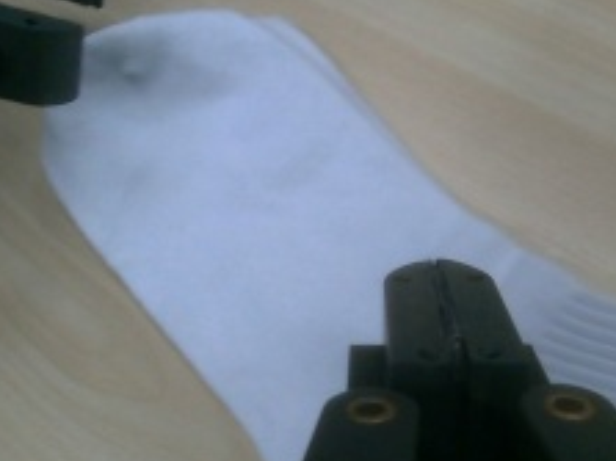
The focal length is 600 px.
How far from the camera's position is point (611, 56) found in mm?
168

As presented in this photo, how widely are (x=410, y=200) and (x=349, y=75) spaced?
1.90 inches

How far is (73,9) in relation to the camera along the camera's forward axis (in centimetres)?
24.0

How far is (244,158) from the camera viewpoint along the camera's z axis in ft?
0.635

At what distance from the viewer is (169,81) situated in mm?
214

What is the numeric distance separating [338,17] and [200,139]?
2.38 inches

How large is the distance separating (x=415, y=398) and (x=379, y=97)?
0.129 m

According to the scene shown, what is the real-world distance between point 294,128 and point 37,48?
0.234 ft

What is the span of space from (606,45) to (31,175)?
0.622ft

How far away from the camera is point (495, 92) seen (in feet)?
0.574

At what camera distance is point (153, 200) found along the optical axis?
197 millimetres

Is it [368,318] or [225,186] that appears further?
[225,186]

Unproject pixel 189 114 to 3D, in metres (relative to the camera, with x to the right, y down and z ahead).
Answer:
(-0.038, -0.038, 0.207)

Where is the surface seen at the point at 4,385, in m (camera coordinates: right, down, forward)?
(-0.091, 0.047, 0.190)

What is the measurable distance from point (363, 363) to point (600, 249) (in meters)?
0.097

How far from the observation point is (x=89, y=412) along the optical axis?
0.585 feet

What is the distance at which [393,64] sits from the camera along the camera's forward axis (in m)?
0.190

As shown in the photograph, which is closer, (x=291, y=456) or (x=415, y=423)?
(x=415, y=423)

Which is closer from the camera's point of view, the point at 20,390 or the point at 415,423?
the point at 415,423

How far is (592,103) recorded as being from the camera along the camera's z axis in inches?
6.47

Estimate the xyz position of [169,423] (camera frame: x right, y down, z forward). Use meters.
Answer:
(-0.038, 0.054, 0.170)

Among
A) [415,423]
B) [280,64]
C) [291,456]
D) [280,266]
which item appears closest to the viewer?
[415,423]

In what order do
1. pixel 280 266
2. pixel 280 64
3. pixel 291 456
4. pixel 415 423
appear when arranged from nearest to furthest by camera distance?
pixel 415 423 < pixel 291 456 < pixel 280 266 < pixel 280 64
